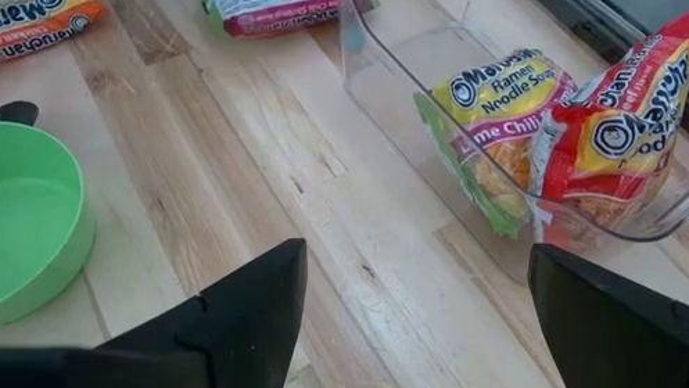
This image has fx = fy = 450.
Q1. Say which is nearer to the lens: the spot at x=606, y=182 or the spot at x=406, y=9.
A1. the spot at x=606, y=182

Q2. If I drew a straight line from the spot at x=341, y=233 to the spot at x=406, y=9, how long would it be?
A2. about 23.7 centimeters

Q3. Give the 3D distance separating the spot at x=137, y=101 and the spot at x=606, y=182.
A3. about 32.3 centimeters

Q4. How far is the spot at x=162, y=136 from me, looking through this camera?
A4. about 33.3 centimeters

